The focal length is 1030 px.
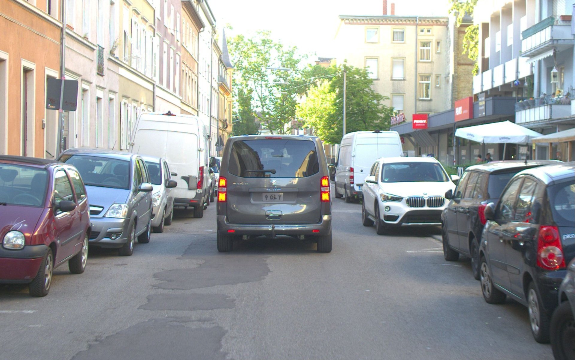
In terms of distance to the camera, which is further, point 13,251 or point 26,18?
point 26,18

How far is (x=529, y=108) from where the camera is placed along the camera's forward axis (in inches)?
1633

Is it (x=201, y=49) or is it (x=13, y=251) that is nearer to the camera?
(x=13, y=251)

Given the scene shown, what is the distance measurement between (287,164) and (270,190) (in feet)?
1.61

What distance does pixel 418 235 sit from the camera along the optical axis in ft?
69.7

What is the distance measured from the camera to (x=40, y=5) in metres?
25.6

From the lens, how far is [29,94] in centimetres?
2451

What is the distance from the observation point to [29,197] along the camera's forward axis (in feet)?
43.7

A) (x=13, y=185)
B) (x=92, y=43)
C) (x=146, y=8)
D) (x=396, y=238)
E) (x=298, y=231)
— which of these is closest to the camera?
(x=13, y=185)

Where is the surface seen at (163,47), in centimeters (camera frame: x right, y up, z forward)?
(-578, 604, 4854)

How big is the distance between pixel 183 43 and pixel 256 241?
143 ft

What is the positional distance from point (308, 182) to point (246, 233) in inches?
48.2

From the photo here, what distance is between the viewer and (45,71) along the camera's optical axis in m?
26.1

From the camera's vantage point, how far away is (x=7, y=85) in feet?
75.9

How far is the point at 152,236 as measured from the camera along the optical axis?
60.5 feet

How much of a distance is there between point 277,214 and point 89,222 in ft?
12.3

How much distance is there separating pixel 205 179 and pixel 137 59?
16.6 m

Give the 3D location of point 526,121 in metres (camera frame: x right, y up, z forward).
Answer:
(9.89, 2.23, 42.18)

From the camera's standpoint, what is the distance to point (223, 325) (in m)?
9.58

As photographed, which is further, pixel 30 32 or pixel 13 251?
pixel 30 32

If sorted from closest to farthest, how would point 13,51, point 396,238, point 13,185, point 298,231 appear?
point 13,185, point 298,231, point 396,238, point 13,51

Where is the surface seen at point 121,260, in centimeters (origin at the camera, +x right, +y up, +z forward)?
(-251, -127, 1568)

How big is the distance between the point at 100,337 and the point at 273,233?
6.76 meters
